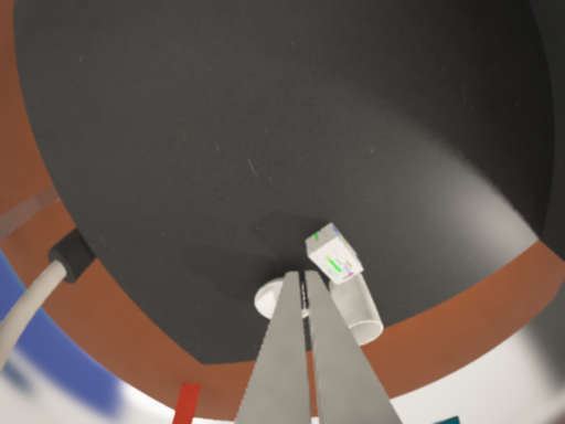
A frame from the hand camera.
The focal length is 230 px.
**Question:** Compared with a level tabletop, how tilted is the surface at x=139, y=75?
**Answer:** 0 degrees

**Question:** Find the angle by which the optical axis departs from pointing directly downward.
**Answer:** 26 degrees

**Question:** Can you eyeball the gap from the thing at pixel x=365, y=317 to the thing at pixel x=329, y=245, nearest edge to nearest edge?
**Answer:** 0.009 meters

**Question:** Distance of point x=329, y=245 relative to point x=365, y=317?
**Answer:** 0.092 meters

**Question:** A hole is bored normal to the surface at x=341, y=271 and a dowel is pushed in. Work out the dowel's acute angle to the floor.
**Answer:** 90 degrees

